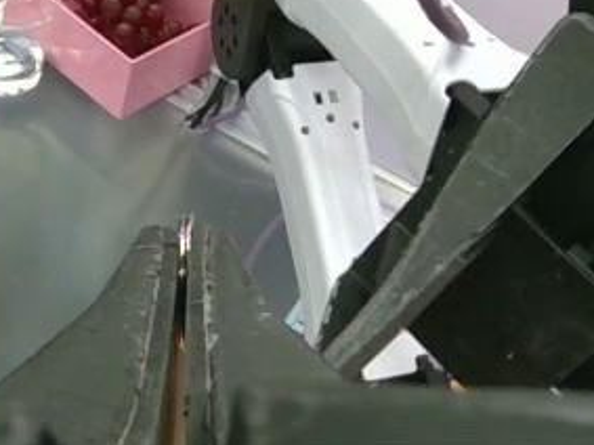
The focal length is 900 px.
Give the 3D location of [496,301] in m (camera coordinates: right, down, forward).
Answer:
(0.051, 0.020, 0.249)

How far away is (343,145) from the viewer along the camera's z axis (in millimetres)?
548

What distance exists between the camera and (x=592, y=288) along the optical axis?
0.770 feet

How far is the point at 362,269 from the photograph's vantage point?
26.3cm

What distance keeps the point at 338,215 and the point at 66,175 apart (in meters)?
0.311

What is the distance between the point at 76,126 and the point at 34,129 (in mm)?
38

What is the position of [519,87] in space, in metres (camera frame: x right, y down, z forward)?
(0.053, -0.033, 0.223)

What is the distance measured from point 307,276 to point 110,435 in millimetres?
488

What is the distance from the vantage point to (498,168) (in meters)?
0.224

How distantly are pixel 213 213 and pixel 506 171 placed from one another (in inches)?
22.13

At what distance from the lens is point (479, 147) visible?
0.741 ft

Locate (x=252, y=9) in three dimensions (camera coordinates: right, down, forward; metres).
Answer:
(-0.027, -0.126, 0.526)

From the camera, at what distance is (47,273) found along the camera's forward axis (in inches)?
27.21

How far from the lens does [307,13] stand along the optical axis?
0.495 meters

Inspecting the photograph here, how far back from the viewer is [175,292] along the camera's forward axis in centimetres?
11.5

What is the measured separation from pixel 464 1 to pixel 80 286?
0.369m

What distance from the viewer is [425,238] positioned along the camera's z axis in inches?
8.74
